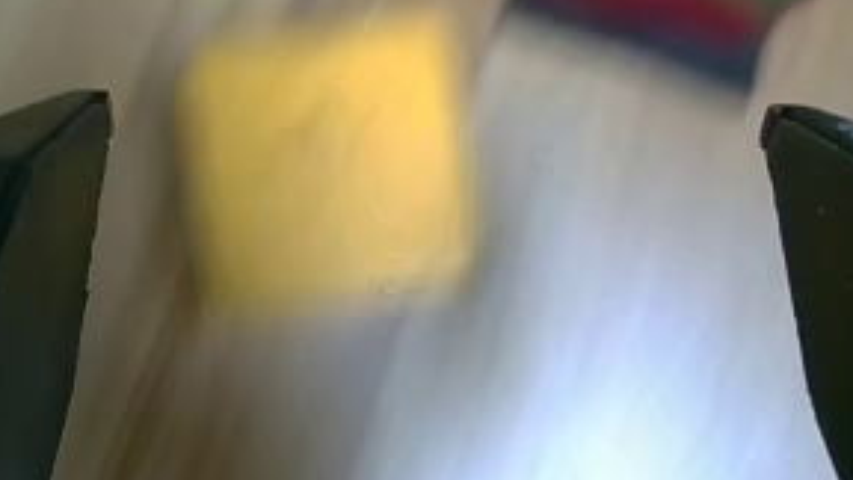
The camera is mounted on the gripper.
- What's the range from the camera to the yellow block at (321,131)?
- 16.7 centimetres
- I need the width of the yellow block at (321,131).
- 4.0 centimetres
